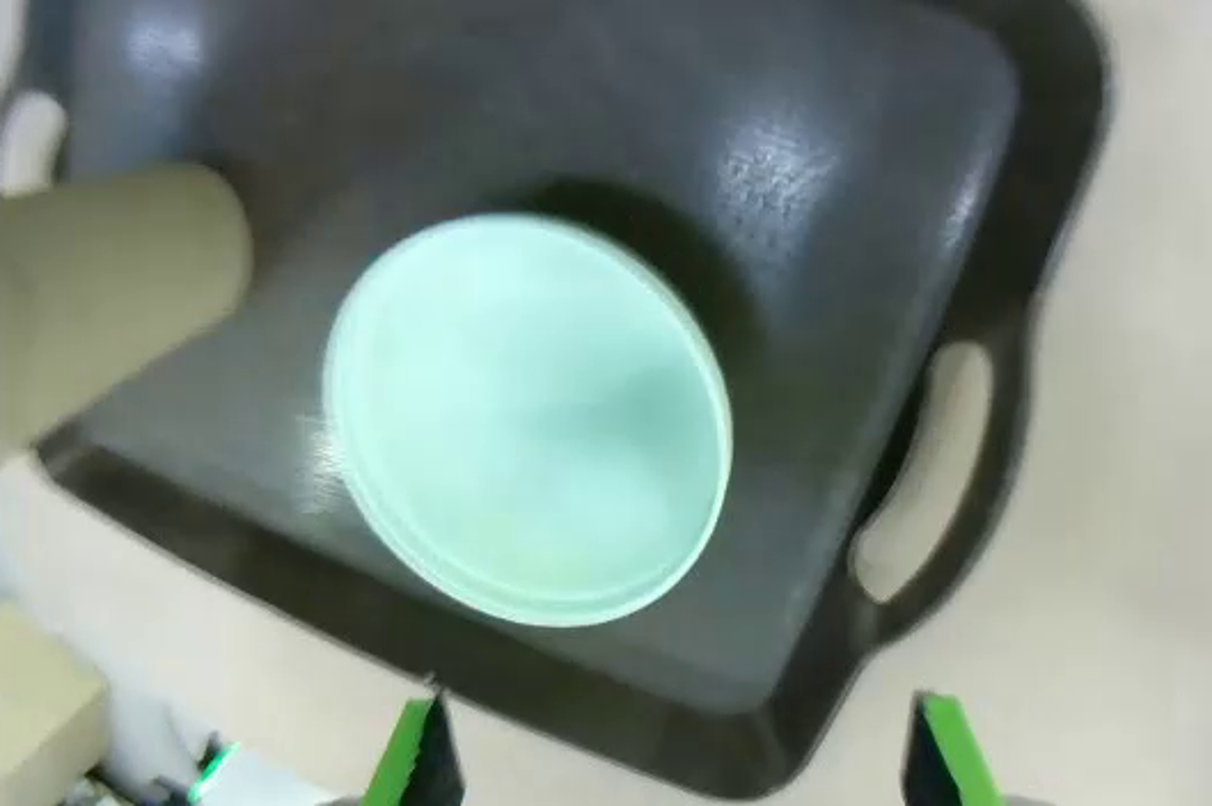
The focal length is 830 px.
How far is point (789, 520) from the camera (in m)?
0.264
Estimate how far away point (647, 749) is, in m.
0.302
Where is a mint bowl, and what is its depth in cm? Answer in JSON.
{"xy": [532, 413], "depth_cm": 26.0}
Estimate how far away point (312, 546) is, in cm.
32.7
